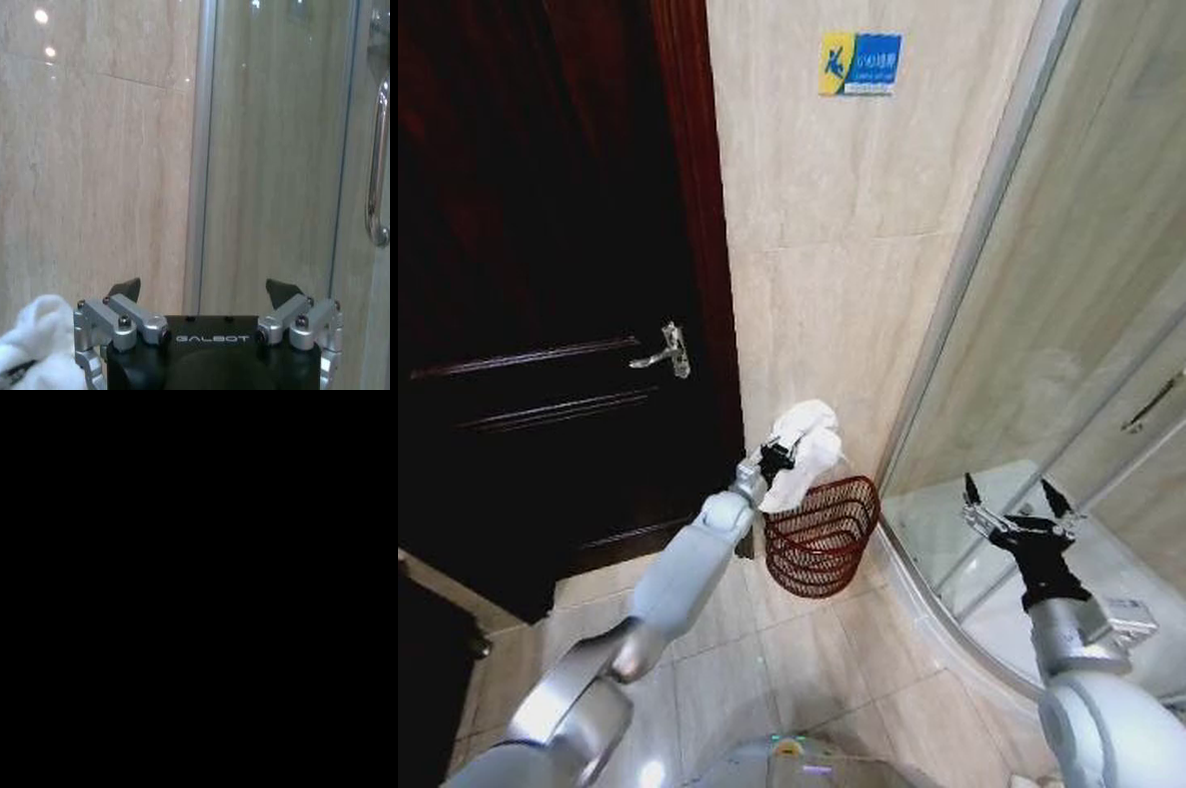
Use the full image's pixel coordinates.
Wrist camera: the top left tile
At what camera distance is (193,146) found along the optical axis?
65.8 cm

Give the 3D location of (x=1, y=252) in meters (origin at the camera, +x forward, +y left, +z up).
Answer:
(0.501, 0.379, -0.085)

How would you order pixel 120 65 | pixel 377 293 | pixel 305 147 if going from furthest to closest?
pixel 120 65
pixel 305 147
pixel 377 293

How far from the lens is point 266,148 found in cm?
48.2

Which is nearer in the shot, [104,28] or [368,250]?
[368,250]

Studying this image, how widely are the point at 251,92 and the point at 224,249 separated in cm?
25.6

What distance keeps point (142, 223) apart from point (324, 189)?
1.307 feet

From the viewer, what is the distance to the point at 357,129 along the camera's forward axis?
331mm

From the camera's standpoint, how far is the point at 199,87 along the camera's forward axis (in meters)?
0.645

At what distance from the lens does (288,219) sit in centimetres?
42.4

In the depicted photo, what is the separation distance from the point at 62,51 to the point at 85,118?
106mm

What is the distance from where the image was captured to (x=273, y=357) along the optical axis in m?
0.117

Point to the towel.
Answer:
(37,345)

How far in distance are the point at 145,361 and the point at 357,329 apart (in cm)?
32.5

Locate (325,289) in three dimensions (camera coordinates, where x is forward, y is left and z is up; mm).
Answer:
(361, -176, -96)

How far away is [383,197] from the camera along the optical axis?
0.306 meters

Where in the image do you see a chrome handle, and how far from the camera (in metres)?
(379, 155), 0.296 metres

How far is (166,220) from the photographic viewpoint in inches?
25.46

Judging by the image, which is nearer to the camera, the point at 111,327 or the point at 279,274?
the point at 111,327
